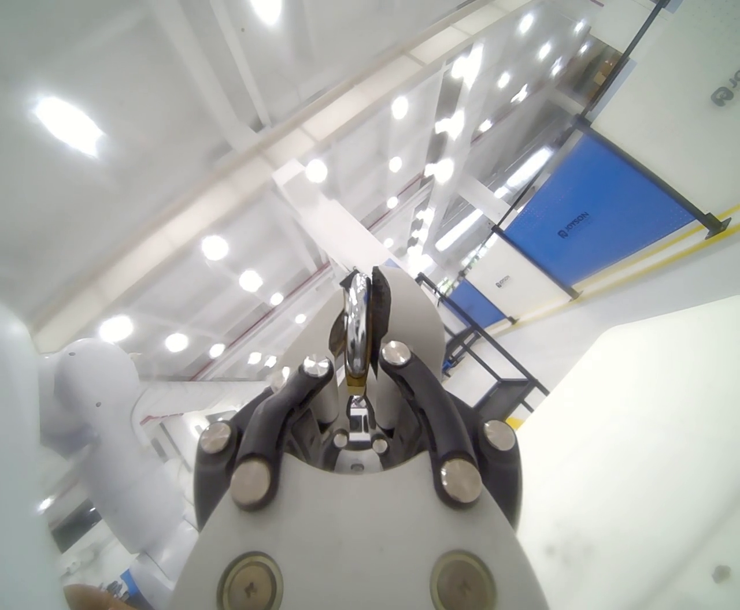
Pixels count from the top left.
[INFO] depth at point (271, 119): 248.2 cm
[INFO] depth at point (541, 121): 465.9 cm
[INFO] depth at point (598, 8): 311.6 cm
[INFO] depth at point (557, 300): 304.6 cm
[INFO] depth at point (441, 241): 541.5 cm
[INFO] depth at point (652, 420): 30.9 cm
